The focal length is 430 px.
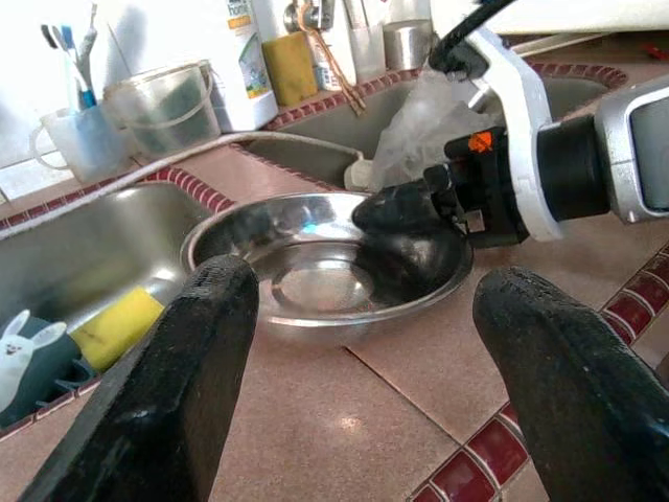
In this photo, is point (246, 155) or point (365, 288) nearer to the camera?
point (365, 288)

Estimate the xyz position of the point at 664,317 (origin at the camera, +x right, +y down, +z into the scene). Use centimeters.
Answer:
(16.7, 3.3, 21.1)

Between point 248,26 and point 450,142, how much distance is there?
41.1 centimetres

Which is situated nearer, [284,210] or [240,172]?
[284,210]

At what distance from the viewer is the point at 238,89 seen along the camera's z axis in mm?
530

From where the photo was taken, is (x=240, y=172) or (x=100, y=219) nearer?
(x=240, y=172)

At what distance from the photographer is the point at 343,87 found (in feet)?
2.14

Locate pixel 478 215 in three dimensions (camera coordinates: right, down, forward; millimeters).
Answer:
(74, -19, 218)

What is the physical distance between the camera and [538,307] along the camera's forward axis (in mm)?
80

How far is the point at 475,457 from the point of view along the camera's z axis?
15.5 centimetres

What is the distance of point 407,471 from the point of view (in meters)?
0.15

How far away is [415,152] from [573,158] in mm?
443

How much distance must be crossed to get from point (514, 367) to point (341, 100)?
24.46 inches

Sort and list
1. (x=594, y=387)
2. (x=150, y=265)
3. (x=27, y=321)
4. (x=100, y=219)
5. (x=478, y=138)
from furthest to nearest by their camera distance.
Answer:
(x=150, y=265) > (x=100, y=219) > (x=27, y=321) > (x=478, y=138) > (x=594, y=387)

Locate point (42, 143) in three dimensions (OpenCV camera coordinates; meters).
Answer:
(-0.356, -0.131, 0.506)

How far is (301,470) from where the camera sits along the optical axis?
0.528ft

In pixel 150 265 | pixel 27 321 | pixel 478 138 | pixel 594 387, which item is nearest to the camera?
pixel 594 387

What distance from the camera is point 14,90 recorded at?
18.78 inches

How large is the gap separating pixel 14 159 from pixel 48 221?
11.0cm

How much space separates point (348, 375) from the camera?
0.19m

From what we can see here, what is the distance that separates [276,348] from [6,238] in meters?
0.40

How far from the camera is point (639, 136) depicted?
0.557 feet

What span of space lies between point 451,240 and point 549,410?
6.40 inches
